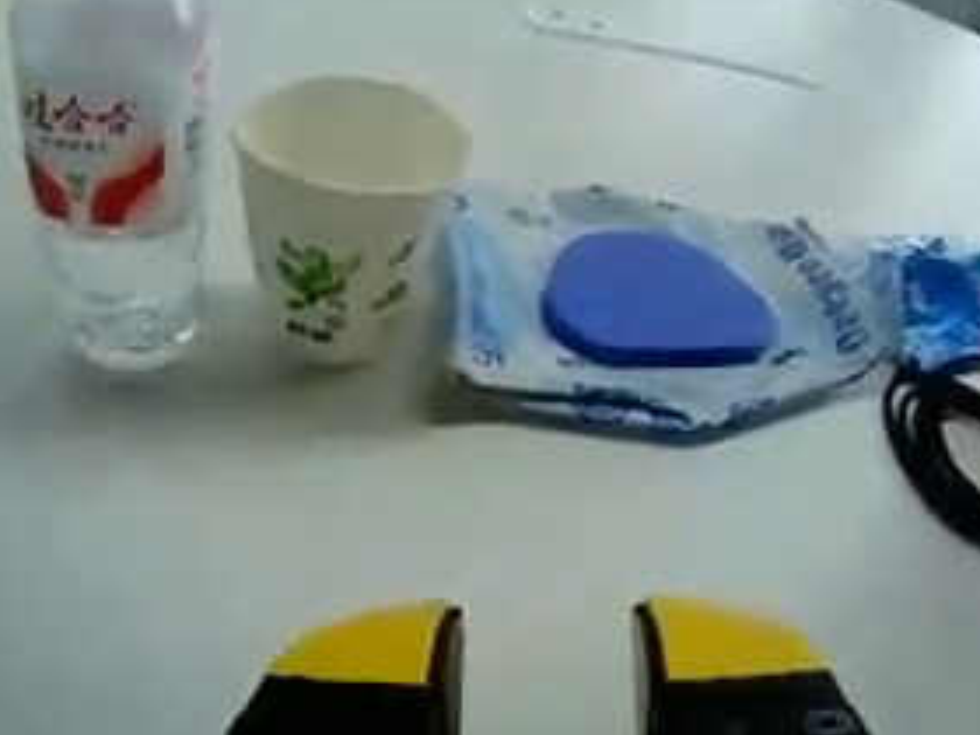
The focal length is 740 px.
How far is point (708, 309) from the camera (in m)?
0.319
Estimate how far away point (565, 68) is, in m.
0.500
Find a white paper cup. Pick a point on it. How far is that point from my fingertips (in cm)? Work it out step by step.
Where the fingertips would meet: at (536, 572), depth ≈ 12.4 cm
White paper cup: at (355, 166), depth ≈ 24.3 cm
Ahead = object depth - fingertip depth = 24.3 - 12.4 = 11.9 cm
Right of the fingertips ≈ -6.4 cm
Down from the fingertips ≈ -9.1 cm
Total distance = √(ahead² + right² + down²) = √(11.9² + (-6.4)² + (-9.1)²) = 16.3 cm
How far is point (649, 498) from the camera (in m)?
0.249
